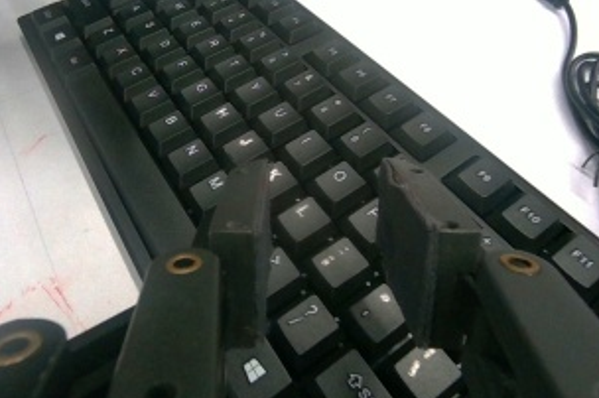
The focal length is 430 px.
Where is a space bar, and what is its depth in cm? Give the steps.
Pixel: (164, 225)
Edges: (106, 173), (146, 151)
Size in the image = √((146 - 106)² + (173 - 151)²) = 46 px
Physical size ≈ 1.7 cm
Distance = focal length · physical size / size in the image = 430 · 1.7 / 46 = 15.9 cm
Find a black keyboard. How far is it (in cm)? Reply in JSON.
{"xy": [205, 77], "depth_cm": 18.6}
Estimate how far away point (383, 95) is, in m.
0.173
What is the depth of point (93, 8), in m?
0.227
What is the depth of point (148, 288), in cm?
6.5
